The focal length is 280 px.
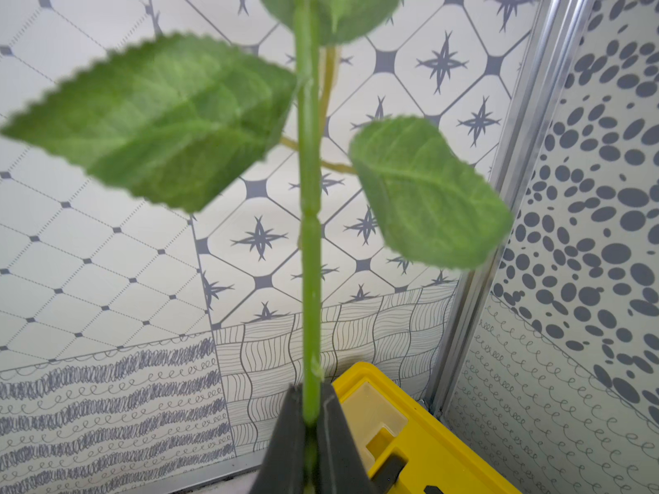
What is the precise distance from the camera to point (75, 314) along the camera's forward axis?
27.7cm

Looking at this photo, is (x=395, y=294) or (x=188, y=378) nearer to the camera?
(x=188, y=378)

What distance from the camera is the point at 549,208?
0.360 meters

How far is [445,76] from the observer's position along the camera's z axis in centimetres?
31.1

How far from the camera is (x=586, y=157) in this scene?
0.317m

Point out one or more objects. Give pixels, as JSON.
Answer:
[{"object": "leaves", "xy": [155, 120]}]

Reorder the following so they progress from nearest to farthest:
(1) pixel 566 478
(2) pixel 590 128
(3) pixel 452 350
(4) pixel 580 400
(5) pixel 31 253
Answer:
1. (5) pixel 31 253
2. (2) pixel 590 128
3. (4) pixel 580 400
4. (1) pixel 566 478
5. (3) pixel 452 350

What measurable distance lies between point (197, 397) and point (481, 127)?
1.670 feet

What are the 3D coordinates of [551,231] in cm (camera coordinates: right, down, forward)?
(26.9, -1.8, 36.1)

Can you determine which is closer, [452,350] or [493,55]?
[493,55]

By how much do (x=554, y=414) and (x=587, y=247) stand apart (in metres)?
0.209

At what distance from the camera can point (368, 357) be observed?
478mm

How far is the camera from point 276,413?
46.0cm

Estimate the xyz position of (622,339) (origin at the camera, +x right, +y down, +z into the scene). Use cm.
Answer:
(29.6, 8.8, 30.9)

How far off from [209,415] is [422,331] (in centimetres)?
36.8

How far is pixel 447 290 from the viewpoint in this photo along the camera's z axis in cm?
47.2

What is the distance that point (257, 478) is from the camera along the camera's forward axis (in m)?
0.060

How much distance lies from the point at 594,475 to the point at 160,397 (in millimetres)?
538
